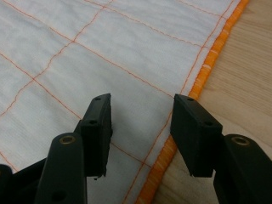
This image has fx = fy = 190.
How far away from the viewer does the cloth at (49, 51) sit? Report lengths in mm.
About 135 mm from the camera.
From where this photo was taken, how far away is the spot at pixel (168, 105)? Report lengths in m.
It's about 0.120 m away.
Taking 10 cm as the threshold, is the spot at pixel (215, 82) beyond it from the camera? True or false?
True
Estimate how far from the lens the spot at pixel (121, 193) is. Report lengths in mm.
Roughly 95 mm from the viewpoint.
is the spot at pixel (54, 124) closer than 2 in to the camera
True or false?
False
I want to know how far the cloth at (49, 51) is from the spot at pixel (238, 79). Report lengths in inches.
That's roughly 5.4 in.
